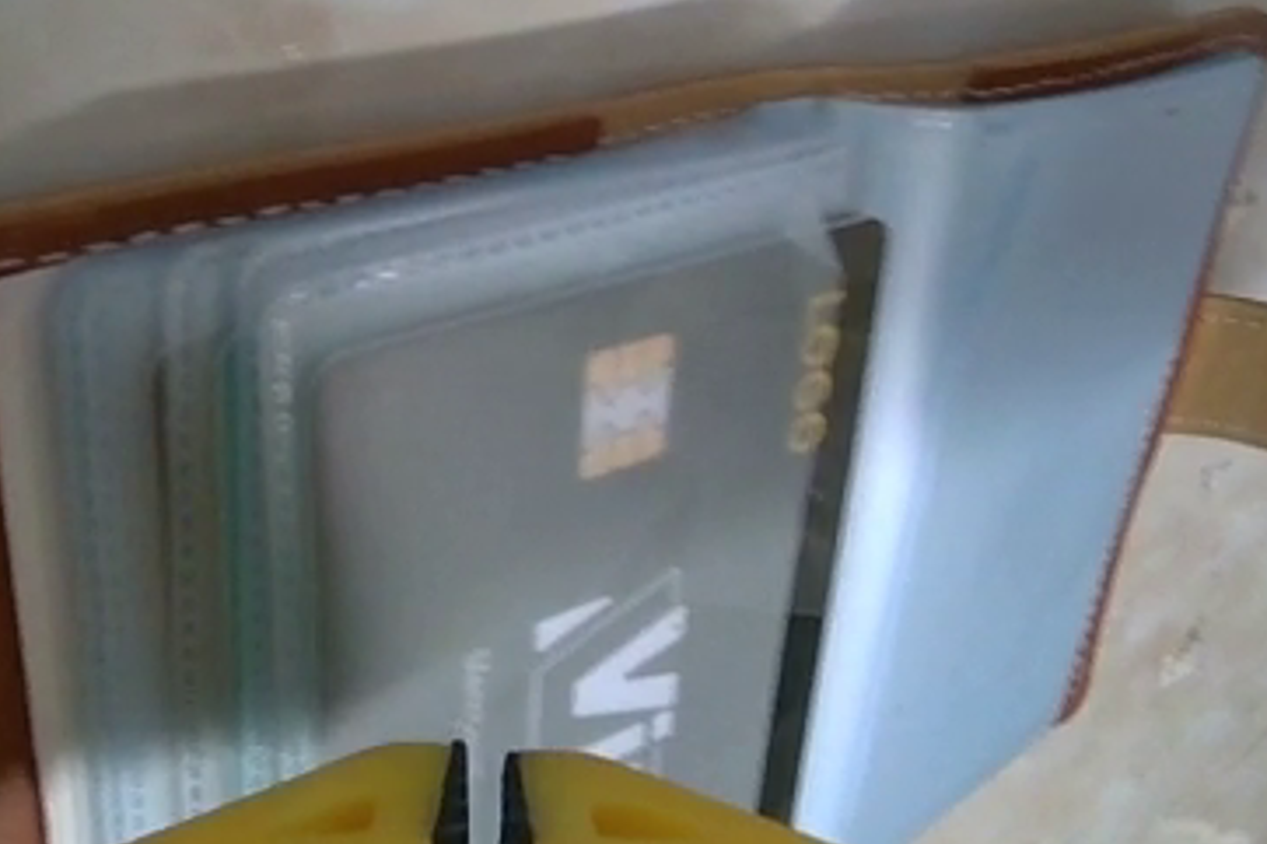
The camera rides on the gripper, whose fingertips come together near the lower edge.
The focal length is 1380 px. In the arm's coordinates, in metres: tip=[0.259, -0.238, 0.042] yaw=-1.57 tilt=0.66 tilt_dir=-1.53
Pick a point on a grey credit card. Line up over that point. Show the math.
Grey credit card: pixel (558, 481)
Where the gripper would land: (380, 706)
Gap right in the picture ≈ 0.017 m
Gap up in the picture ≈ 0.014 m
Picture right, in the arm's axes = (cos(yaw), sin(yaw)) = (cos(-1.57), sin(-1.57)) = (0.001, -1.000)
Picture up, in the arm's axes = (-sin(yaw), cos(yaw)) = (1.000, 0.001)
Move = gap right × picture right + gap up × picture up = 0.017 × (0.001, -1.000) + 0.014 × (1.000, 0.001) = (0.014, -0.017) m
Goal = tip + move = (0.259, -0.238) + (0.014, -0.017) = (0.273, -0.255) m
Length of the move = √(0.014² + (-0.017)²) = 0.022 m
Lined up before the move (within 0.02 m)? 0.022 ≥ 0.02, so no
